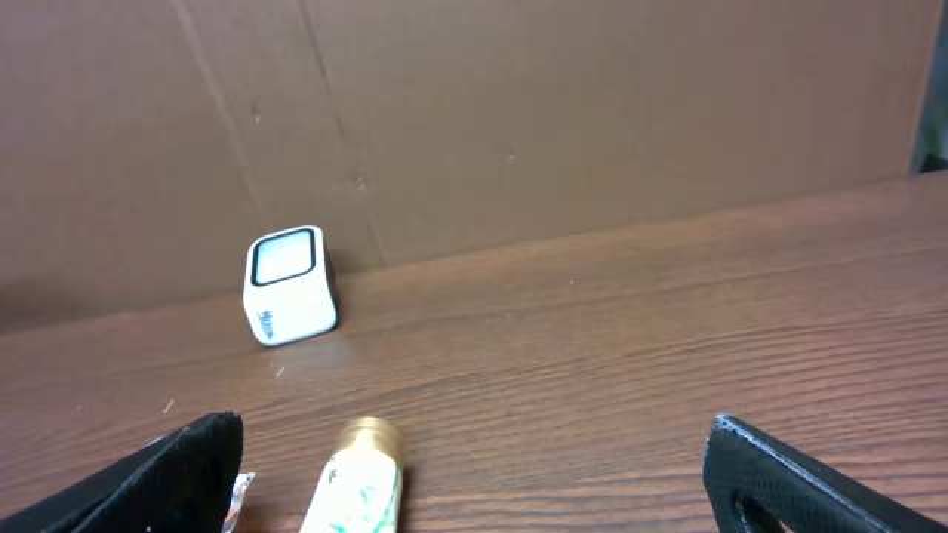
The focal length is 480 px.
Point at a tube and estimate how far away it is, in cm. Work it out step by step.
Location: (357, 496)
Opposite edges: (324, 473), (402, 483)
Size in the image = √((402 − 324)² + (483 − 473)²) = 79 px
True size ≈ 4.7 cm
Depth = focal length × true size ÷ size in the image = 480 × 4.7 ÷ 79 = 28.6 cm
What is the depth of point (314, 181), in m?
0.626
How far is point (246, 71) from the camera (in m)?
0.571
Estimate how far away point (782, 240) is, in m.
0.515
